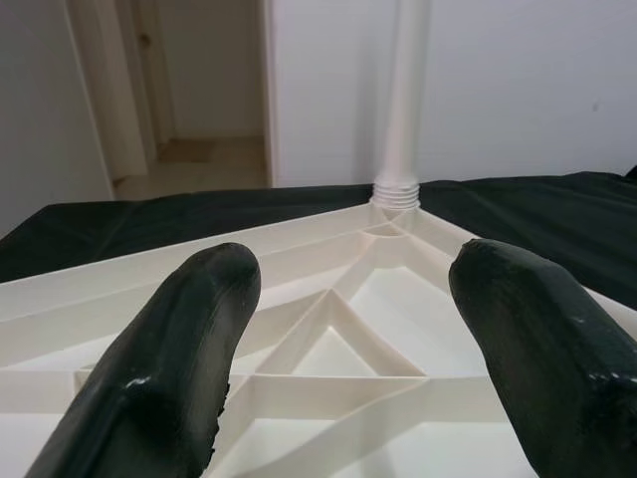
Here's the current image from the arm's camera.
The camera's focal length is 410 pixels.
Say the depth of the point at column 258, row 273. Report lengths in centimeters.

10.1 centimeters

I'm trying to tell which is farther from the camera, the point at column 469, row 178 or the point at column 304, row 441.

the point at column 469, row 178

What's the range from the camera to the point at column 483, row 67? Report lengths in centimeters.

54.3 centimeters

